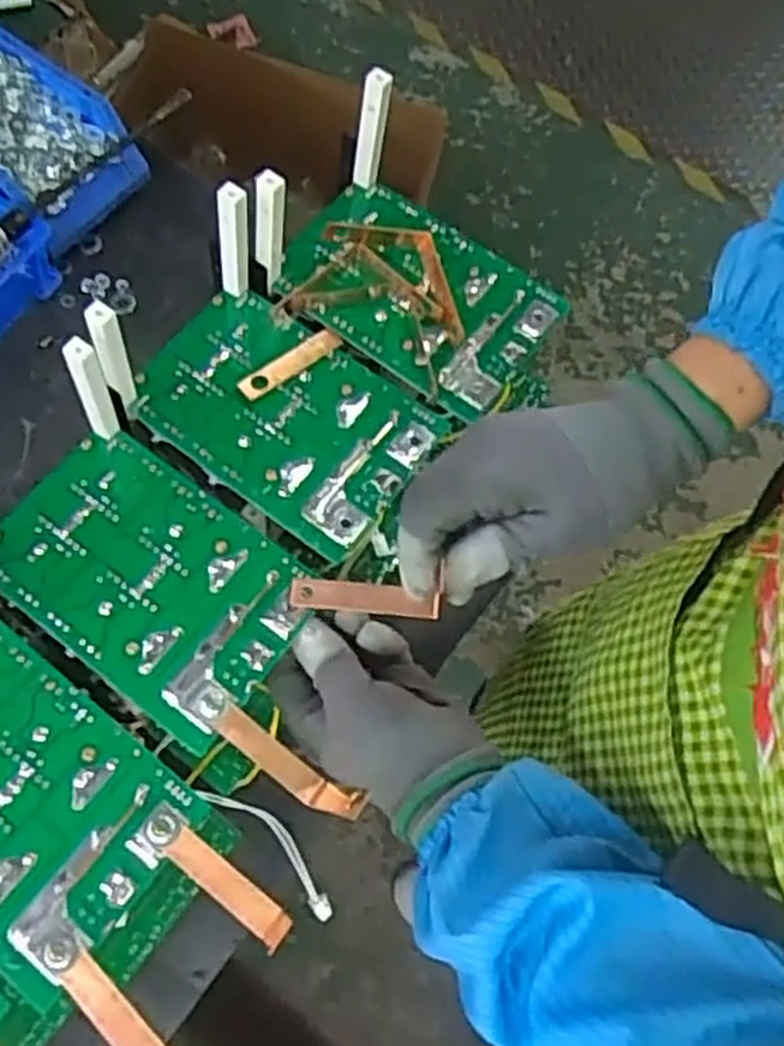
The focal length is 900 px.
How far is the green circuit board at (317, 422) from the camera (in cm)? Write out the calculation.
Edge pixels: (172, 337), (398, 498)
Real span ≈ 16.2 cm
Apparent span = sqrt((398 - 172)^2 + (498 - 337)^2) = 277 px
Depth = focal length * real span / apparent span = 900 * 16.2 / 277 = 52.6 cm
